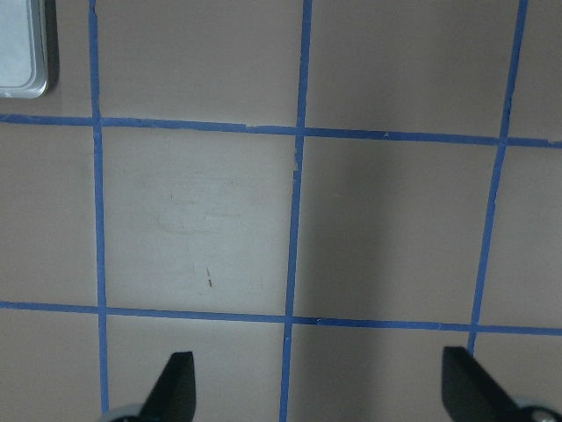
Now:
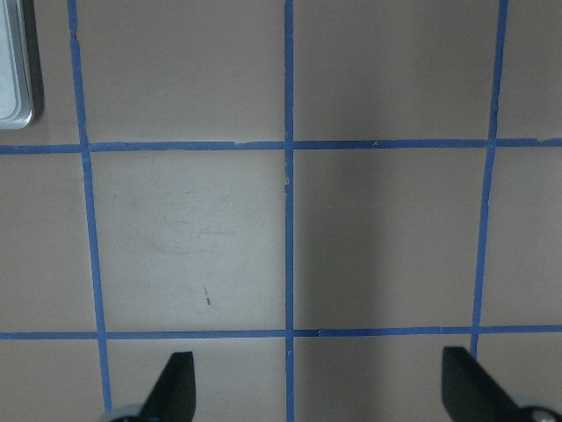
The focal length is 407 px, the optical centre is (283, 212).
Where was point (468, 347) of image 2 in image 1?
[466, 345]
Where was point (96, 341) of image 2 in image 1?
[96, 316]
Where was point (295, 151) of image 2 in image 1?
[306, 138]
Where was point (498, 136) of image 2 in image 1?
[509, 135]
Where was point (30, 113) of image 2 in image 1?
[44, 84]
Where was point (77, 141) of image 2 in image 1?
[90, 115]
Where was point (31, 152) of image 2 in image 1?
[43, 123]
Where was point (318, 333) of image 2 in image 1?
[317, 321]
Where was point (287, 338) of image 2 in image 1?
[286, 325]
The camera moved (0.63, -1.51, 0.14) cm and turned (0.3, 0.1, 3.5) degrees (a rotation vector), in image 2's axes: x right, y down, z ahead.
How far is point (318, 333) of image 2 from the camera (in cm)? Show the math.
In image 1: (317, 321)
Lens distortion: small
Corrected for the turn = (317, 321) rotated by (-0.3, -0.1, -3.5) degrees = (323, 321)
Shift in y = 321 - 333 = -12 px
Pixels from centre = 321 - 212 = 109 px
Depth = (focal length * move down - pixels from centre * move ahead) / shift = (407 * (-1.51) - 109 * 0.14) / (-12) = (-614.57 - 15.26) / (-12) = -629.83 / (-12) = 52.5 cm
